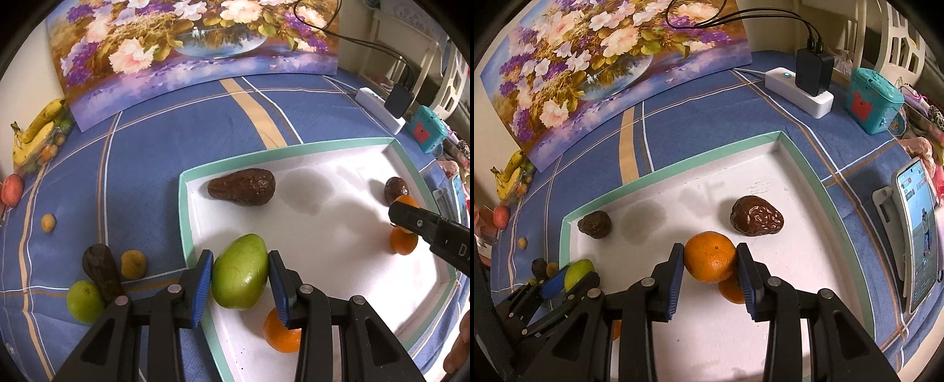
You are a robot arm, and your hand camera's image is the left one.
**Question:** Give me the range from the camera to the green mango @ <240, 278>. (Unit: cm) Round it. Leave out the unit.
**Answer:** 9

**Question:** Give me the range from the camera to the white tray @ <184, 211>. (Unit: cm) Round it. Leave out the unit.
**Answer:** 13

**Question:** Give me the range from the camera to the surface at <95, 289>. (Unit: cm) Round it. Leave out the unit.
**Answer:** 10

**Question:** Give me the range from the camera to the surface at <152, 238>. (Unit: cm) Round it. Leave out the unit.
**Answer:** 15

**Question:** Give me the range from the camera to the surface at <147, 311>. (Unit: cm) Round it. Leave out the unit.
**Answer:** 6

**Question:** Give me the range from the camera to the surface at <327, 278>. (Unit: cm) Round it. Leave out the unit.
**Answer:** 13

